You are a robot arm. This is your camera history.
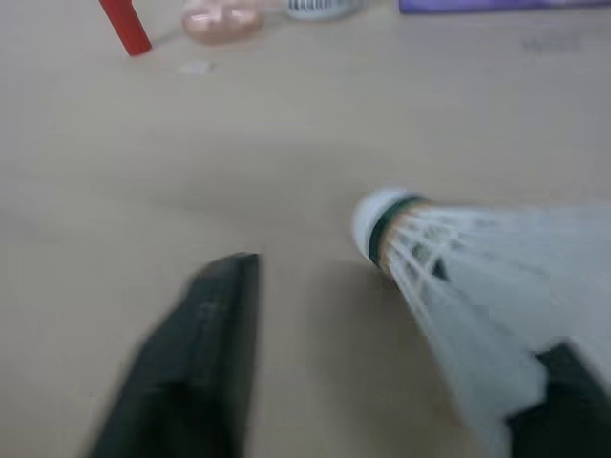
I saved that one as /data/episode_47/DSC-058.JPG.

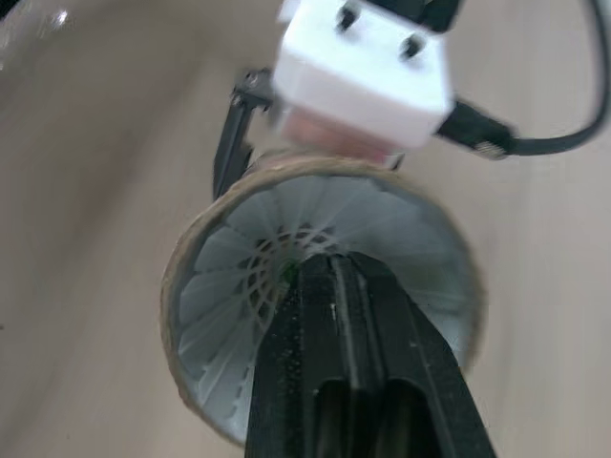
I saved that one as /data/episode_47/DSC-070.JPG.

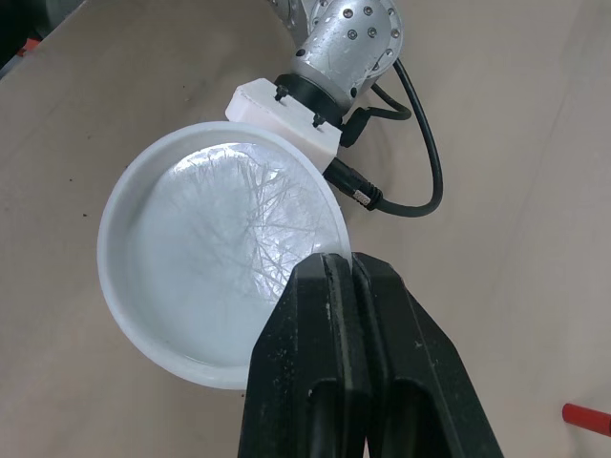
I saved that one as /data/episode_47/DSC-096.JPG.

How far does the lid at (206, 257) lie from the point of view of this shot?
I'd say 0.110 metres.
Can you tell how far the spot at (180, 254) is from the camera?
Looks like 0.110 metres.
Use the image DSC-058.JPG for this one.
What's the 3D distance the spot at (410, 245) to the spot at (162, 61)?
0.270 metres
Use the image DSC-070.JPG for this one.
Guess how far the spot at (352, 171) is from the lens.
That's 0.088 metres.
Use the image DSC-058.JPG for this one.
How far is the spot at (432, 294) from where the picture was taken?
0.078 metres, roughly.
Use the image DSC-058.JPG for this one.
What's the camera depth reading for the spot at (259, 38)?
That's 0.283 metres.
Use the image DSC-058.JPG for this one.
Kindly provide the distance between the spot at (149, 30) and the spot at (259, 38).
I'd say 0.125 metres.
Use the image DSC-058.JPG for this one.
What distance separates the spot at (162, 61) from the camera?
It's 0.284 metres away.
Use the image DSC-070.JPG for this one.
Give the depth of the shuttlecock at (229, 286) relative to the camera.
Estimated at 0.098 metres.
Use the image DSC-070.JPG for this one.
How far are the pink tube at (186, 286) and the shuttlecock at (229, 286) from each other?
It comes to 0.014 metres.
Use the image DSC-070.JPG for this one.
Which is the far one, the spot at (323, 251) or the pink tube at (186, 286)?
It would be the spot at (323, 251).
